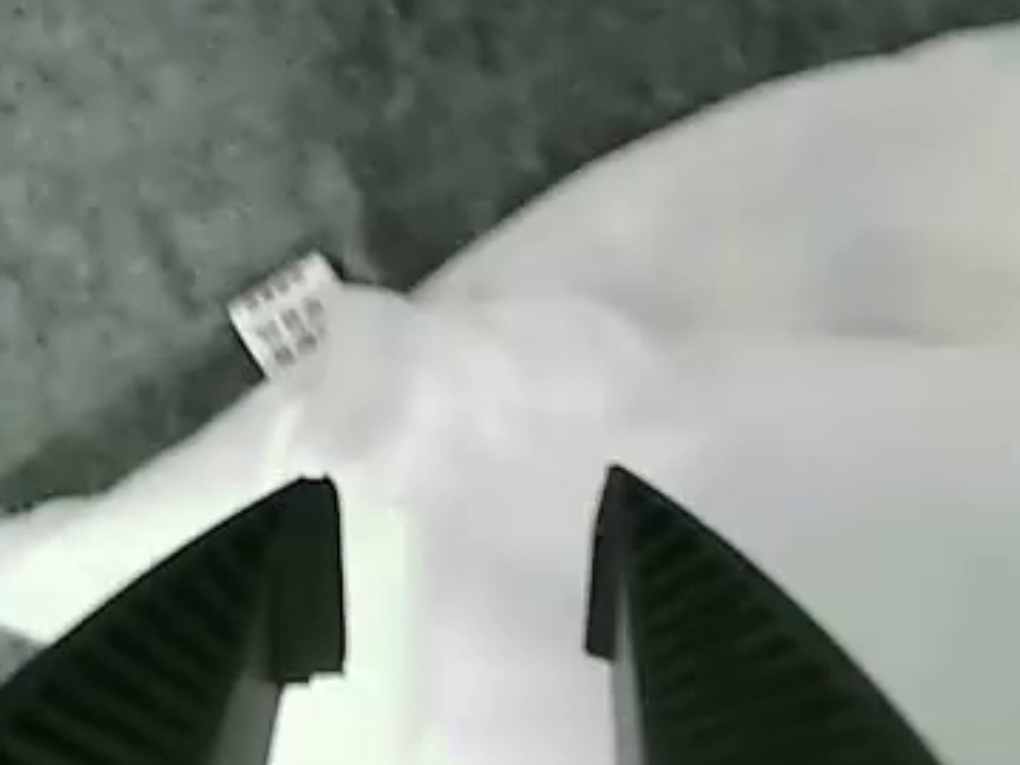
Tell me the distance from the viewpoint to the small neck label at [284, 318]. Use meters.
About 0.159 meters
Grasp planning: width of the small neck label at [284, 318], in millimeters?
About 14 millimeters
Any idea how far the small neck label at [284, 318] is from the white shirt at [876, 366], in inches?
About 2.9 inches
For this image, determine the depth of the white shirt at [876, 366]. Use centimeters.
About 16.2 centimeters
